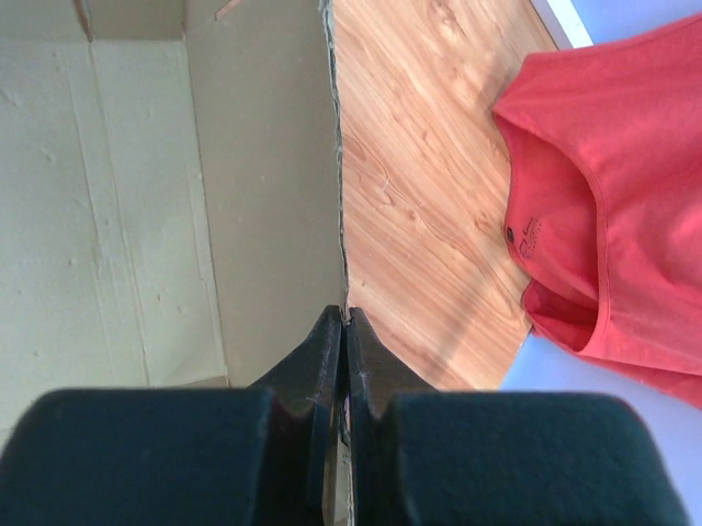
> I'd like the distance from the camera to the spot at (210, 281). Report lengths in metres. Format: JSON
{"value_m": 0.340}
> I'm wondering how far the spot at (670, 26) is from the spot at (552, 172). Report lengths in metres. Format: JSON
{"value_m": 0.158}
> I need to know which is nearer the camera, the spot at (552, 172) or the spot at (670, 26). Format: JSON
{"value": "spot at (670, 26)"}
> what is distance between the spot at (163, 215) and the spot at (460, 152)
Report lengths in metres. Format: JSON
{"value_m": 0.313}
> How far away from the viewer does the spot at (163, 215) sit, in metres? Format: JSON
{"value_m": 0.315}
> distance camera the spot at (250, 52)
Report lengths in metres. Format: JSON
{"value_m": 0.217}
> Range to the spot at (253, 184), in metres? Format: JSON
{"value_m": 0.241}
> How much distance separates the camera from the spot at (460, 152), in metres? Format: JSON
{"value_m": 0.468}
